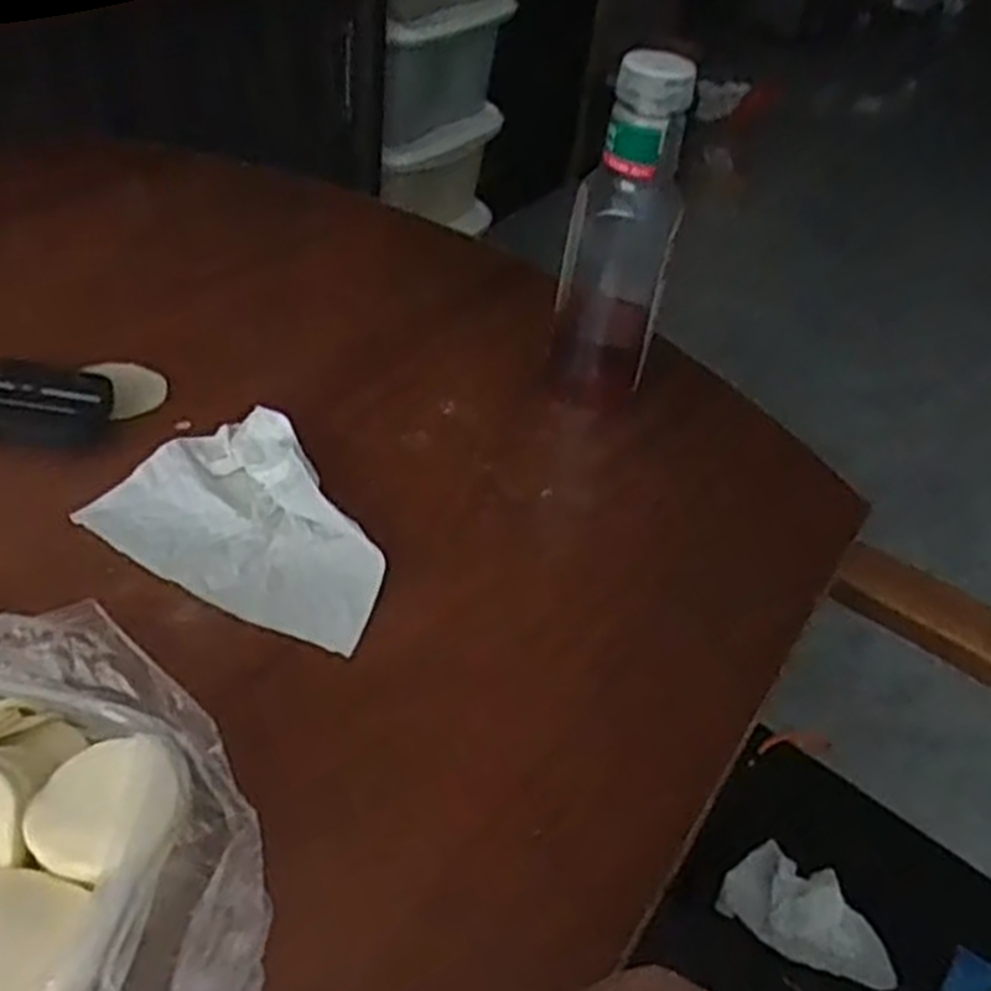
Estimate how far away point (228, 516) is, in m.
0.474
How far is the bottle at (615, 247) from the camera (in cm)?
57.7
